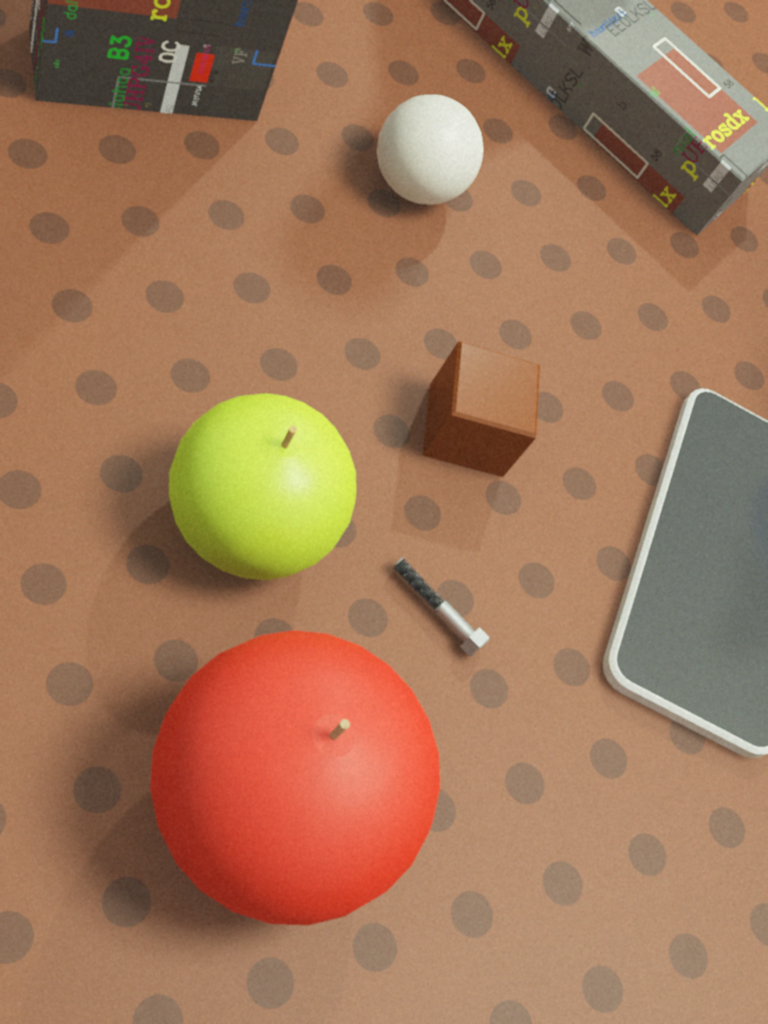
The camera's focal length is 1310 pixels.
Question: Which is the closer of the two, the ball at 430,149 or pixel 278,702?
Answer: Pixel 278,702, I think.

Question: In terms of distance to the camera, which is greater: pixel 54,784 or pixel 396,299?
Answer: Looks like pixel 396,299.

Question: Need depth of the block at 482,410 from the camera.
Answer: Depth: 46.5cm.

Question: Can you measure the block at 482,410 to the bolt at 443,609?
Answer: That's roughly 7.2cm.

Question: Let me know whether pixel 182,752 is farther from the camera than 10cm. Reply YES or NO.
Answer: YES

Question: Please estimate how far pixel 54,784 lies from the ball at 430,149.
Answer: Looks like 27.7cm.

